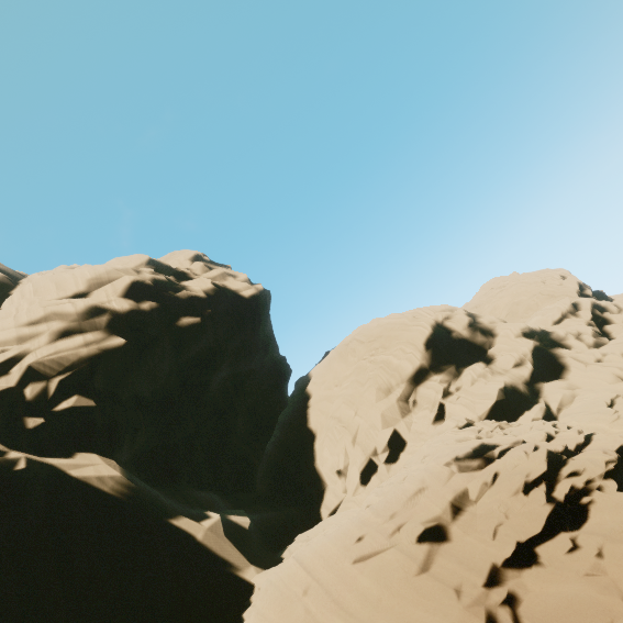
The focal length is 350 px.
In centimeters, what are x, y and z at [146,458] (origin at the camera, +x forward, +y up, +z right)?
(2068, -889, -993)

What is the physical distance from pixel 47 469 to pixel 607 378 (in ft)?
106

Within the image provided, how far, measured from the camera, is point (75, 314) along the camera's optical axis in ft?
75.6

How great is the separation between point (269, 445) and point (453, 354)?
1427 centimetres

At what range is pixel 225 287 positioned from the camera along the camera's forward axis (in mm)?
38020

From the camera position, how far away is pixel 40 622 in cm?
1179

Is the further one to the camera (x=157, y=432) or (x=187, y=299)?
(x=187, y=299)

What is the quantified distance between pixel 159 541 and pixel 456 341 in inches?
847

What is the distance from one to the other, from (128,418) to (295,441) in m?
10.9

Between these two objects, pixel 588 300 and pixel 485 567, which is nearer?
pixel 485 567

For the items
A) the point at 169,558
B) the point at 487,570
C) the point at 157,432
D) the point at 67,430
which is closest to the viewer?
the point at 487,570

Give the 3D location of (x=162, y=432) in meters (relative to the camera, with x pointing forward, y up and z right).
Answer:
(22.42, -7.90, -9.74)

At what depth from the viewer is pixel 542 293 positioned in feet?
135

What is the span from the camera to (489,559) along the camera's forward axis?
1028cm

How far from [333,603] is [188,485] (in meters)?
14.5

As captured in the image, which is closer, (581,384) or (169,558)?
(169,558)

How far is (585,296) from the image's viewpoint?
42.1 m

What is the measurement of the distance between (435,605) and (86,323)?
2392 centimetres

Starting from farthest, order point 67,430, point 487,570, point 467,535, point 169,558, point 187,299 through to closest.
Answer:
point 187,299 > point 67,430 > point 169,558 > point 467,535 > point 487,570

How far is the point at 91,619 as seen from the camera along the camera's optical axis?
12.2 m

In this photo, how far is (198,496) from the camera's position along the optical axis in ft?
61.7

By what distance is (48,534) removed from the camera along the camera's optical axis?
13622 mm

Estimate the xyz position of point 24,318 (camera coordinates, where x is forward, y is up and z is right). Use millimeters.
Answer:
(22018, -473, -18461)
